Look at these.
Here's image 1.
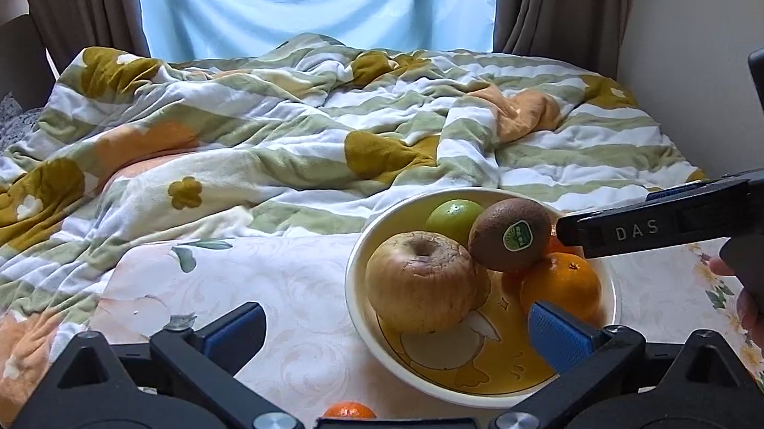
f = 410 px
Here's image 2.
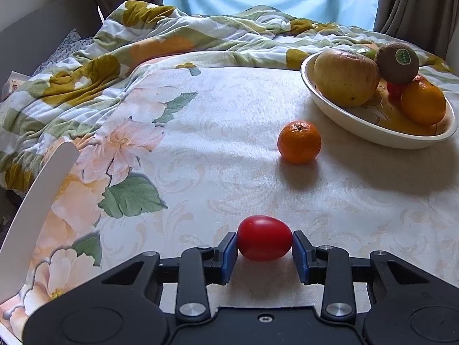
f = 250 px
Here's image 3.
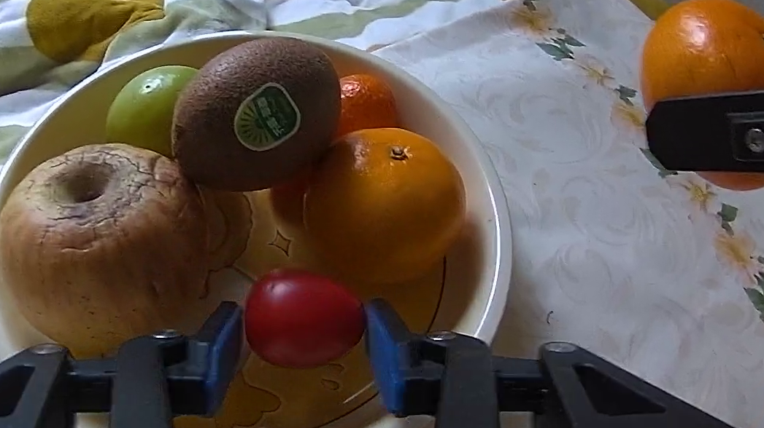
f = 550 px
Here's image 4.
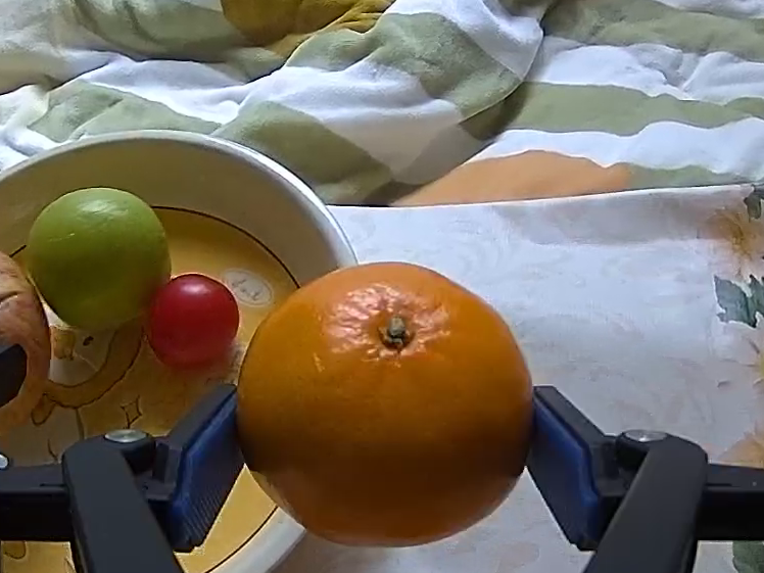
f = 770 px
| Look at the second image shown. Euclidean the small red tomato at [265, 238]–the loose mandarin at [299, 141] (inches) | 3.6 |
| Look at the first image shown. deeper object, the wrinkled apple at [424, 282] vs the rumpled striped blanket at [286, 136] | rumpled striped blanket |
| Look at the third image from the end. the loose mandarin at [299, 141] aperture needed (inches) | 1.4 |
